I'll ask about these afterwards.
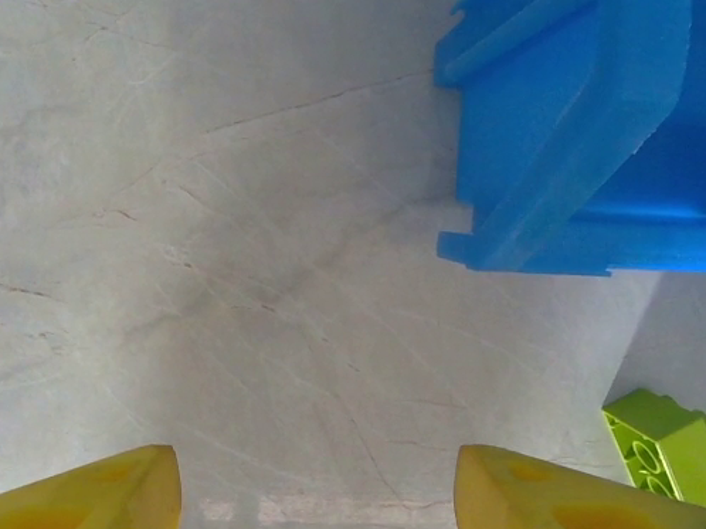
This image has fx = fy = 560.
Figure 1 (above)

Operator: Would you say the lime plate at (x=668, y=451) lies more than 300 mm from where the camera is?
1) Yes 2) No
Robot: 2
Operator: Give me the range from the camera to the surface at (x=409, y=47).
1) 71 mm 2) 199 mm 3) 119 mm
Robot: 2
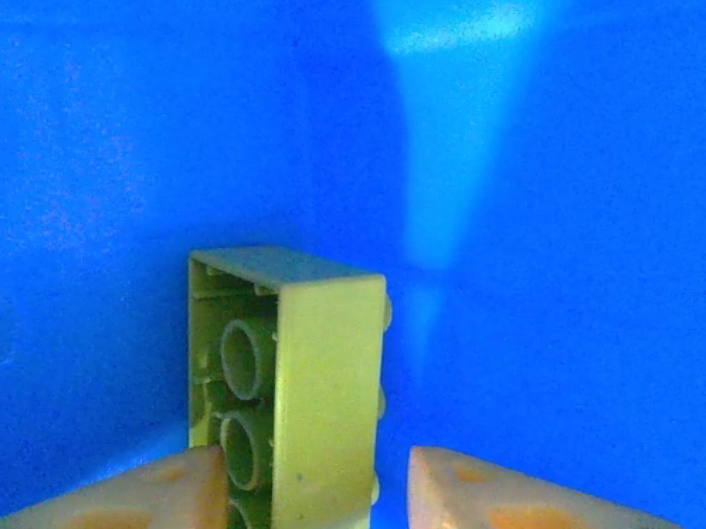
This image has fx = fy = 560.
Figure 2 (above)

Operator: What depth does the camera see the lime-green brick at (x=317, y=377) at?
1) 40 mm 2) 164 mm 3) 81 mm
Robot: 3
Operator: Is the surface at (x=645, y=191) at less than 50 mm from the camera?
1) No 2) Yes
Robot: 1
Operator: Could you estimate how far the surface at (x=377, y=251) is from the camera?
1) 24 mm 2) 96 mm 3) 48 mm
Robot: 2
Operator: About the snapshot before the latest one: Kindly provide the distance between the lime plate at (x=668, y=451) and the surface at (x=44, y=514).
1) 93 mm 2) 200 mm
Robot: 2
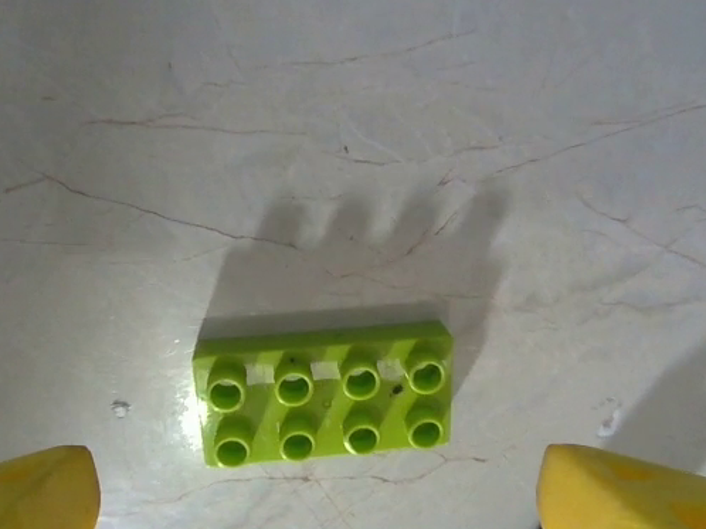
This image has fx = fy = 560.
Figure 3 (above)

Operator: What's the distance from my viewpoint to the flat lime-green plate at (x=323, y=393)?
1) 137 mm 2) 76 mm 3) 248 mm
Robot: 1
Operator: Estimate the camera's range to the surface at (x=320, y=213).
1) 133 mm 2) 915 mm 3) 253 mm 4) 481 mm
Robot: 1
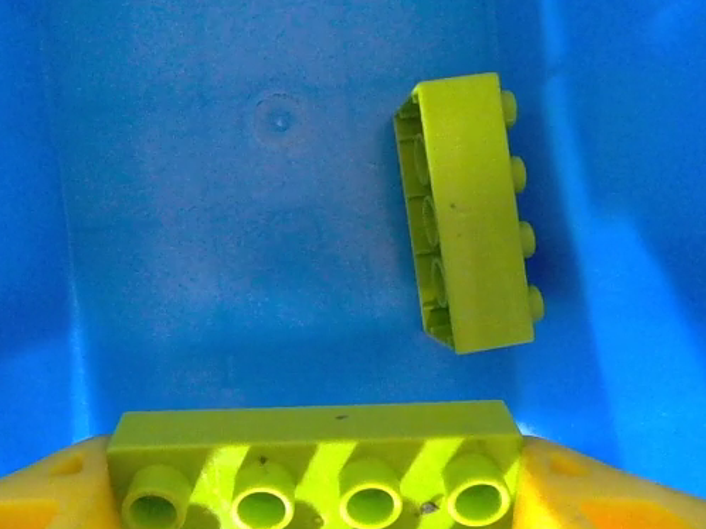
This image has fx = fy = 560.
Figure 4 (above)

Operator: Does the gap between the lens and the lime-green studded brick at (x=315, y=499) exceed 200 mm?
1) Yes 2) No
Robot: 2
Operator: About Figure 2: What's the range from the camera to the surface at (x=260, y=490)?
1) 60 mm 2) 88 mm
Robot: 2
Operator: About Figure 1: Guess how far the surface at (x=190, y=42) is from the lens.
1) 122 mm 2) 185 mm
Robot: 2
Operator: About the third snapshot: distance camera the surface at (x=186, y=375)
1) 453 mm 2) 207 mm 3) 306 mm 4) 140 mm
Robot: 4
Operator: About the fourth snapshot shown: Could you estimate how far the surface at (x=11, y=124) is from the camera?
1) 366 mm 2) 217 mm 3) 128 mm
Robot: 3
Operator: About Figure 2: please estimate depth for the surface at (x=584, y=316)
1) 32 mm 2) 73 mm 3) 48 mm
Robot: 2
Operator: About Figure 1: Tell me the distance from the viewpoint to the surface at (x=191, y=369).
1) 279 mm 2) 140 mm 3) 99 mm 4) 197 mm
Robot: 4
